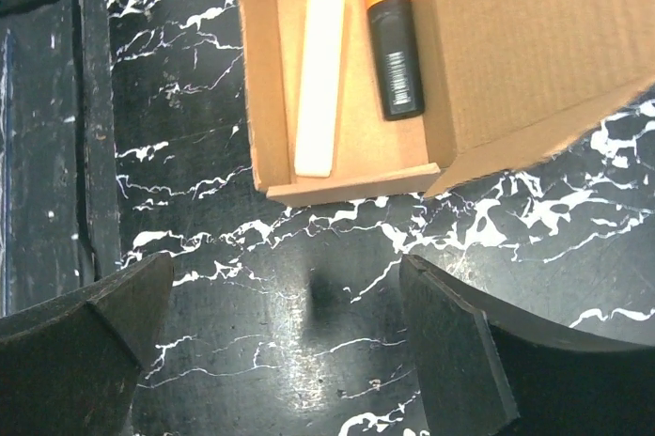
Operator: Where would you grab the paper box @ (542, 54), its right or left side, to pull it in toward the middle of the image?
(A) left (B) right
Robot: (A) left
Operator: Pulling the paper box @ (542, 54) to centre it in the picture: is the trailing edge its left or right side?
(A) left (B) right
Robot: (B) right
